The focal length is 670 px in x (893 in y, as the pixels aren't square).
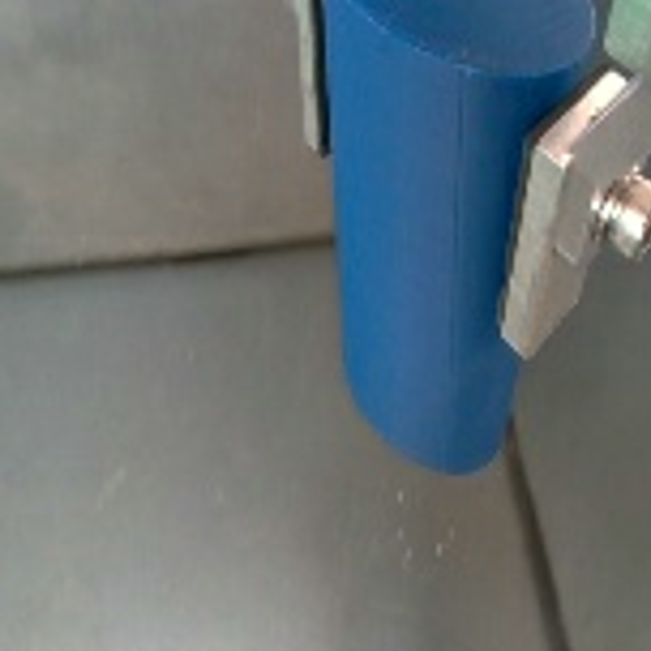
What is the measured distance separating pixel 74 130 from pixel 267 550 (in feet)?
0.59

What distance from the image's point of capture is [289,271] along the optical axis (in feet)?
1.14

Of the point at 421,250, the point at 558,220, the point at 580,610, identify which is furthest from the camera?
the point at 580,610

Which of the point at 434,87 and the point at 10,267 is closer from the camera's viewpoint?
the point at 434,87

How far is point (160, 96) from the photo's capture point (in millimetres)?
334

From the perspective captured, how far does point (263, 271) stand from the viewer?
1.143 ft

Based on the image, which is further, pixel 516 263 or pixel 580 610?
pixel 580 610

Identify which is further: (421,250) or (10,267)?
(10,267)

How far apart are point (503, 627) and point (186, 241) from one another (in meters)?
0.20

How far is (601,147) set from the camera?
0.10 m

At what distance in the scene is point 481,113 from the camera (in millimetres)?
113

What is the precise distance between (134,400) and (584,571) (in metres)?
0.20

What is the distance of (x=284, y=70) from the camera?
334 mm

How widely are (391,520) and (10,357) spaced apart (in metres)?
0.19

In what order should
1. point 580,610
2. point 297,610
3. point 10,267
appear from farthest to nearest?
point 10,267, point 297,610, point 580,610

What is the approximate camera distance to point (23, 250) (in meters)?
0.34

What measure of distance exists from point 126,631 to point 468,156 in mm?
211

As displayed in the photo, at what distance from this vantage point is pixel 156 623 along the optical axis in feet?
0.88

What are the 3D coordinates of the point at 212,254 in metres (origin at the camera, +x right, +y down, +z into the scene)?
(-0.058, -0.027, 0.354)

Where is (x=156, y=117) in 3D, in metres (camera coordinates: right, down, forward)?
(-0.081, -0.076, 0.336)

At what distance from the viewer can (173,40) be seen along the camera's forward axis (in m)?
0.33

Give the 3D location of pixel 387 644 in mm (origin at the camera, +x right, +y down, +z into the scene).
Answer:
(25, 94, 259)

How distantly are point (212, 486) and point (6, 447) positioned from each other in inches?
3.64
